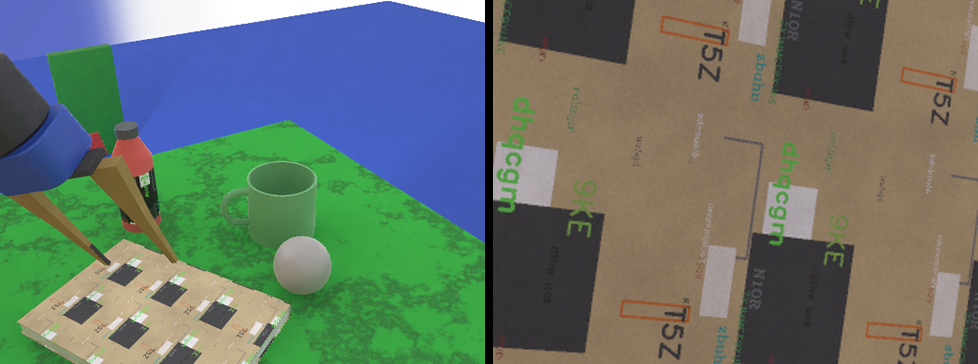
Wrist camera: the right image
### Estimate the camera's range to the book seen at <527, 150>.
around 175 mm

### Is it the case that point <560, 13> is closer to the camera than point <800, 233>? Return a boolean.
true

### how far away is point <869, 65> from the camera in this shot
around 210 mm

